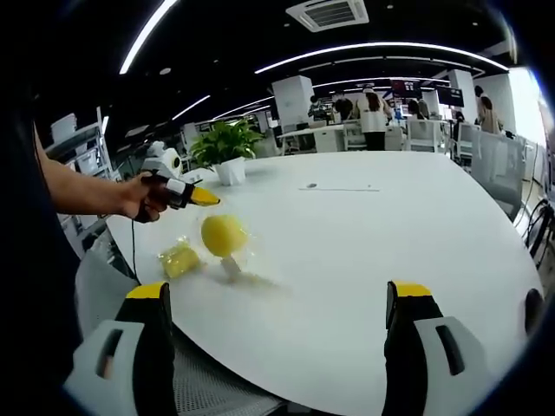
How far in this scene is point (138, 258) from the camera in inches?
17.54

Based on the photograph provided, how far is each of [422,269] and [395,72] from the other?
729.0 centimetres

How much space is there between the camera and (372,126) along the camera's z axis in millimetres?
2176

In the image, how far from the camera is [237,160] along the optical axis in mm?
869

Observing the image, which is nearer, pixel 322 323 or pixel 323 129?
pixel 322 323

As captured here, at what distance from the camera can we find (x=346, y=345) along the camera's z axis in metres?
0.166

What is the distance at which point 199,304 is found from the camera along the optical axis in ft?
0.894

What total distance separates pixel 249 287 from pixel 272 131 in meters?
6.242

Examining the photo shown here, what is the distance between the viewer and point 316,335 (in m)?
0.191

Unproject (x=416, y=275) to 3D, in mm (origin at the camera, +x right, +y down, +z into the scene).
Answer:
(226, 116, 220)

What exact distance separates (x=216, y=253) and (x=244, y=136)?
0.686 metres

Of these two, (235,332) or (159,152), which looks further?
(159,152)

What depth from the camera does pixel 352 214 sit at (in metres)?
0.436

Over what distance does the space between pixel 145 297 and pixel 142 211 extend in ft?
0.946

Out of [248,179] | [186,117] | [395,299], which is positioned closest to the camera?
[395,299]

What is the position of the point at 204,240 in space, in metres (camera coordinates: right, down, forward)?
(-0.131, 0.063, 0.300)

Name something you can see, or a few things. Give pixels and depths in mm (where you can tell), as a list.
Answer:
- white table [364, 251]: 311 mm
- crinkled clear wrapper [232, 263]
- smaller yellow block [179, 258]: 356 mm
- round yellow block [223, 235]: 286 mm
- potted plant [222, 149]: 792 mm

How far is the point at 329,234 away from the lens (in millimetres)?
388
